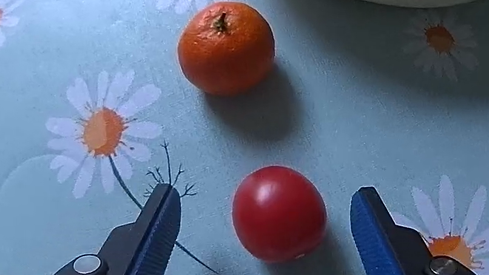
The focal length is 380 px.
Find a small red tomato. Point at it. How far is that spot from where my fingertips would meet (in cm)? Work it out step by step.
Where the fingertips would meet: at (266, 194), depth ≈ 13.1 cm
Small red tomato: at (277, 209), depth ≈ 11.3 cm
Forward = object depth − fingertip depth = 11.3 − 13.1 = -1.8 cm
Right of the fingertips ≈ 0.3 cm
Down from the fingertips ≈ 0.0 cm
Straight-line distance = √(forward² + right² + down²) = √((-1.8)² + 0.3² + 0.0²) = 1.8 cm
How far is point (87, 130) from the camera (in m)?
0.157
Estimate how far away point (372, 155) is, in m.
0.144
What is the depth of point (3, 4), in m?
0.198
